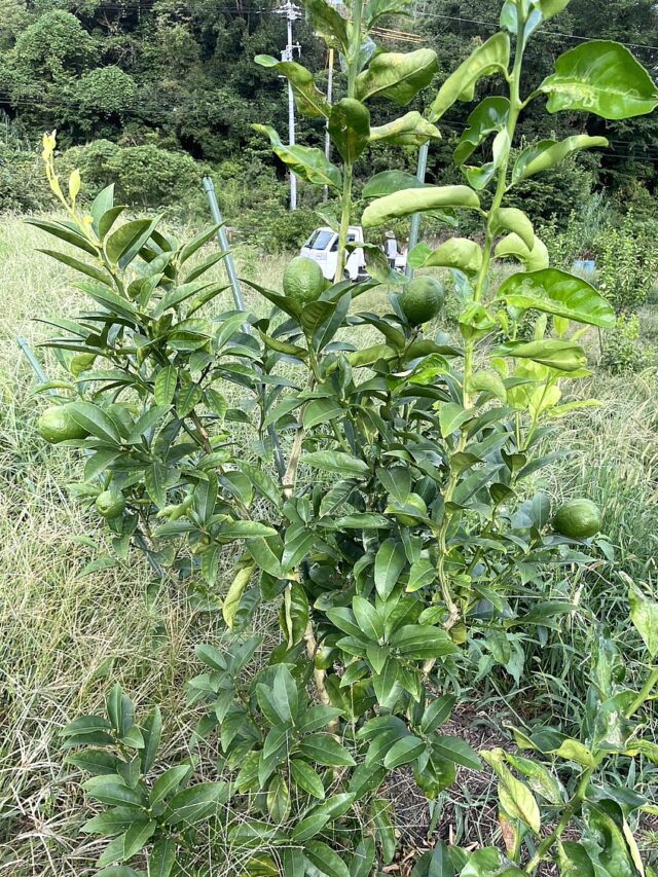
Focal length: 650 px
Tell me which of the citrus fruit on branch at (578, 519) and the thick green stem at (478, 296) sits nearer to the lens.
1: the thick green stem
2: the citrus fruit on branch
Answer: 1: the thick green stem
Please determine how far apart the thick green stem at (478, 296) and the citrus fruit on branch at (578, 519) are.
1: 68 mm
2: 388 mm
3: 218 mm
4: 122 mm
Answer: 2: 388 mm
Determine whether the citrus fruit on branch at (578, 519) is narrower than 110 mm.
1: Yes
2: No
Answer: 1: Yes
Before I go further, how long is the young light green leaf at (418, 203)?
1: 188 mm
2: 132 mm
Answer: 2: 132 mm
